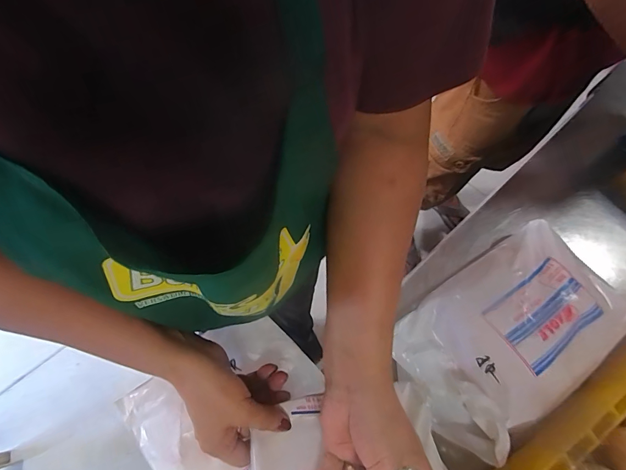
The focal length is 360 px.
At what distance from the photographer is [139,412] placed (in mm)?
342

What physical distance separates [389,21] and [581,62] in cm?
56.0

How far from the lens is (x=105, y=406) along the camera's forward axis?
0.94 metres

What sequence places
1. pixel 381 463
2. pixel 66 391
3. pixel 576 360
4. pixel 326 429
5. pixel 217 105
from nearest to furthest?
pixel 217 105, pixel 381 463, pixel 326 429, pixel 576 360, pixel 66 391

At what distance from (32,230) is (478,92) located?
0.71 m

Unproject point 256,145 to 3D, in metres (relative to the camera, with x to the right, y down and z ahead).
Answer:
(-0.030, -0.046, 0.188)

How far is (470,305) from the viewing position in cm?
39.7

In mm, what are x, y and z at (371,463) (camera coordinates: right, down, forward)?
(43, 171, 265)

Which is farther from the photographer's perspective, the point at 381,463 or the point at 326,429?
the point at 326,429

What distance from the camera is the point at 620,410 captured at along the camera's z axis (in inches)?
13.67

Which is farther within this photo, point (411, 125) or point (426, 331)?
point (426, 331)

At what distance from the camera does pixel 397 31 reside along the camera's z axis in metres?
0.20

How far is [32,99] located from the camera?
0.14 metres

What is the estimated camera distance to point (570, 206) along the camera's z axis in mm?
548

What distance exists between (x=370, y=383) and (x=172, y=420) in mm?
206

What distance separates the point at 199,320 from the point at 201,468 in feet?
0.49

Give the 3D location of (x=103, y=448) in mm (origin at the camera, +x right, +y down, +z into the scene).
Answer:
(-560, 568, 888)

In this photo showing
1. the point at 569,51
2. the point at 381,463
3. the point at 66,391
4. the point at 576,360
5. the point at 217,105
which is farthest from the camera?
the point at 66,391

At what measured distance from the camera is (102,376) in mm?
963

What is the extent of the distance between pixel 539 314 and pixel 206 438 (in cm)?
35.8

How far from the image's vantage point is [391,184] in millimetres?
291

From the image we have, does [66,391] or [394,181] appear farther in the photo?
[66,391]

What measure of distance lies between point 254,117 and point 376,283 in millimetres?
162
